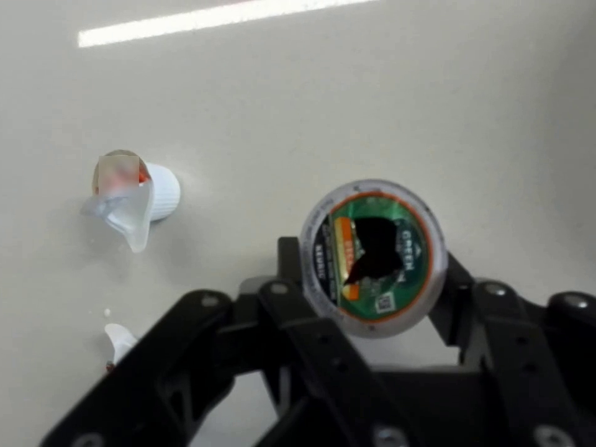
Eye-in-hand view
### What's the 3D distance the spot at pixel (x=528, y=59) to the spot at pixel (x=194, y=297)?
6.0 inches

### quick check: the spot at pixel (x=8, y=201) or the spot at pixel (x=194, y=297) closer to cam?
the spot at pixel (x=194, y=297)

### Where along the depth axis is the spot at pixel (x=71, y=312), counting from the camera?
9.5 inches

### For this image, is the camera closer to the spot at pixel (x=163, y=207) or not, when compared with the spot at pixel (x=7, y=191)? True or false?
true

### What's the distance to the spot at pixel (x=528, y=59) from the camera position?
7.0 inches

### Using depth, how far is the spot at pixel (x=71, y=312) from the spot at pixel (x=163, y=207)?
3.5 inches

### So how far is the spot at pixel (x=8, y=201) from the spot at pixel (x=7, y=191)?
0.2 inches

### What's the camera's distance to the spot at pixel (x=436, y=90)?
7.4 inches

